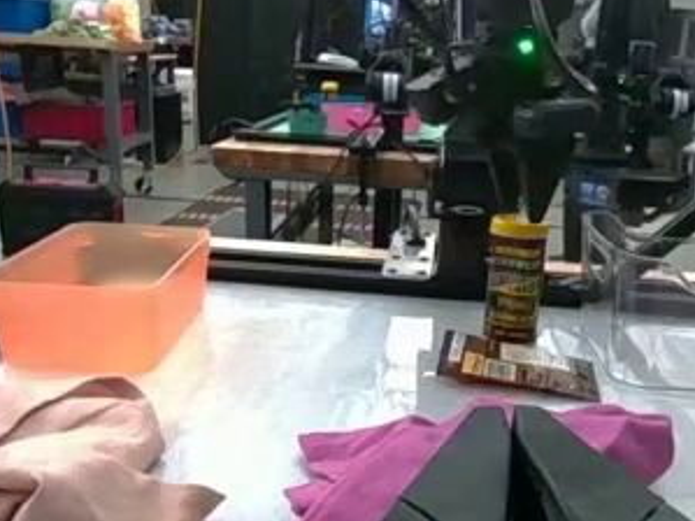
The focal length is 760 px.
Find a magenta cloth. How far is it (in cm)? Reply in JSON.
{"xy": [363, 461], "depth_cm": 38.9}
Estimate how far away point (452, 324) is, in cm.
69.7
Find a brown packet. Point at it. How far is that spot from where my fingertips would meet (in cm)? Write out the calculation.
Where the fingertips would meet: pixel (514, 446), depth ≈ 11.0 cm
Brown packet: pixel (477, 361), depth ≈ 58.3 cm
Ahead = object depth − fingertip depth = 58.3 − 11.0 = 47.3 cm
Right of the fingertips ≈ 1.5 cm
Down from the fingertips ≈ 1.7 cm
Straight-line distance = √(ahead² + right² + down²) = √(47.3² + 1.5² + 1.7²) = 47.4 cm
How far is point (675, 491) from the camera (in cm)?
45.3
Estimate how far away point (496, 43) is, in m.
0.530
